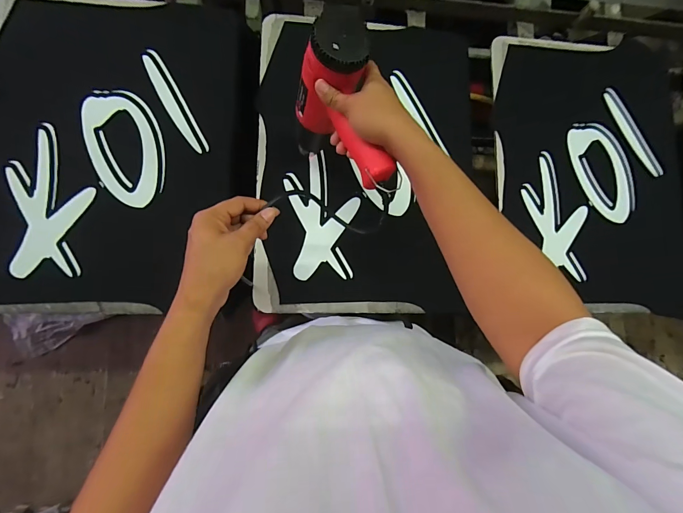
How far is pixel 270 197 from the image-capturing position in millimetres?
604

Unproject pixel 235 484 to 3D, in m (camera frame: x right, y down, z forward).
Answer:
(-0.066, 0.140, 0.211)

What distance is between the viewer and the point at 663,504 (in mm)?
162

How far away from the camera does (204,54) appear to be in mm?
610

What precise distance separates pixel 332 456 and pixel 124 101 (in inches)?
25.82

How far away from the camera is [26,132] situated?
22.09 inches

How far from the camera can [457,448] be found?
0.202 m

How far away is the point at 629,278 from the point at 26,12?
1.299 metres

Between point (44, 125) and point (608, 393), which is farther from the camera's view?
point (44, 125)

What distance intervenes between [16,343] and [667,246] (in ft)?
6.259

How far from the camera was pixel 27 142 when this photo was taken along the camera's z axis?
561 millimetres

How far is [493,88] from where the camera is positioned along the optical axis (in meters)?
0.684

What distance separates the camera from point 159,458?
305mm

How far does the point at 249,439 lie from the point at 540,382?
8.94 inches

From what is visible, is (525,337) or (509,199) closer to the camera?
(525,337)

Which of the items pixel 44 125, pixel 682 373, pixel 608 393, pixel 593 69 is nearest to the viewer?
pixel 608 393

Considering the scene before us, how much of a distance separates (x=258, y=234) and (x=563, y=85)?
69.4 centimetres

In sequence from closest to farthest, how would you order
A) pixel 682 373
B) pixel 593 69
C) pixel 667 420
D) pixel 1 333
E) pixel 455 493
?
pixel 455 493 → pixel 667 420 → pixel 593 69 → pixel 1 333 → pixel 682 373

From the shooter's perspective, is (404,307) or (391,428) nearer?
(391,428)

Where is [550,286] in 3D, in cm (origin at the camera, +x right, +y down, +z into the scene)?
(18.5, 2.6, 30.3)

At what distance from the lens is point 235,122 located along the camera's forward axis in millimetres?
609

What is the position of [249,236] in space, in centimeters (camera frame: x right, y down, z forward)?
(-9.7, -2.1, 36.0)
